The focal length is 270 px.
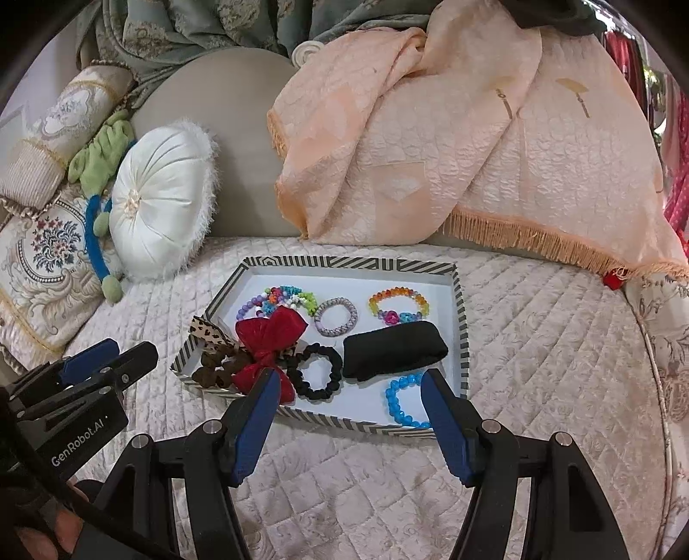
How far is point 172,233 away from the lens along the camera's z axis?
434mm

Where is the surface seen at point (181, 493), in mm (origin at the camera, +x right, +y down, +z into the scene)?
(-172, 196, 185)

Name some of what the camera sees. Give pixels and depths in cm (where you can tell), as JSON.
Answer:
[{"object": "folded black cloth", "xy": [394, 349], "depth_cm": 26.2}, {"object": "blue bead bracelet", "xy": [403, 403]}, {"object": "grey coil band", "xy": [336, 317]}, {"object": "quilted bed", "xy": [538, 345], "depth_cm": 26.7}, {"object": "striped tray", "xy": [459, 311], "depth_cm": 29.5}, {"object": "orange-and-yellow bead bracelet", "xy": [398, 304]}]

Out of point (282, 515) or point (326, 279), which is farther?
point (326, 279)

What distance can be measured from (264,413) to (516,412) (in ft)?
0.822

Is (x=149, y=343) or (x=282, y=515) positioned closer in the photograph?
(x=149, y=343)

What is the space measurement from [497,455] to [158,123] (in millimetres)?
882

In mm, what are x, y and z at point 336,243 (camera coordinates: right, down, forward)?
(-18, -114, 476)

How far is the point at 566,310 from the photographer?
0.967ft

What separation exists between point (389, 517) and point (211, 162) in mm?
630

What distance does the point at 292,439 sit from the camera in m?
0.234

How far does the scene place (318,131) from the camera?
36.2 cm

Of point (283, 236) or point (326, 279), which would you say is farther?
point (283, 236)

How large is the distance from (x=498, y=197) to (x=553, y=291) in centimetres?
17.0

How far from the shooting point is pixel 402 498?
18.1 cm

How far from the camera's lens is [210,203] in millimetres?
451

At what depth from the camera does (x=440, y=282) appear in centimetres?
35.9

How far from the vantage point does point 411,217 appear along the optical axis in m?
0.398
